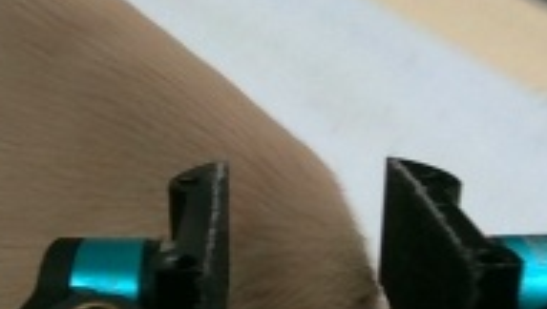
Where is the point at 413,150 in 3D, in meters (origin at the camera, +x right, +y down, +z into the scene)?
(0.060, -0.002, 0.272)

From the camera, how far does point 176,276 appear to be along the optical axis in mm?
74

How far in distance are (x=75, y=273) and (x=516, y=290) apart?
0.053m

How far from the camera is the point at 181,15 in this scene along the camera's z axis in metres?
0.320

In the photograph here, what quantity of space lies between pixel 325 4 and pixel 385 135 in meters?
0.088

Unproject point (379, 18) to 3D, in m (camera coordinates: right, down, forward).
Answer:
(0.053, -0.068, 0.321)

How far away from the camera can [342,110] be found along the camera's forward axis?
0.285m

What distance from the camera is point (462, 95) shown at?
0.291 meters

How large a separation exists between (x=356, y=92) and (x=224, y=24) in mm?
77

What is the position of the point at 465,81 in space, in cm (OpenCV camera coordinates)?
(8.9, -3.4, 29.6)

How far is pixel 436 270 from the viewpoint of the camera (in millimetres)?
84

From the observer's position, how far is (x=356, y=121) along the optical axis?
0.921 feet

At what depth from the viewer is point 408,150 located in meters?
0.272

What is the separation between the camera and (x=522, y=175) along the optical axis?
0.265 m

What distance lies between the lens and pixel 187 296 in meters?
0.074
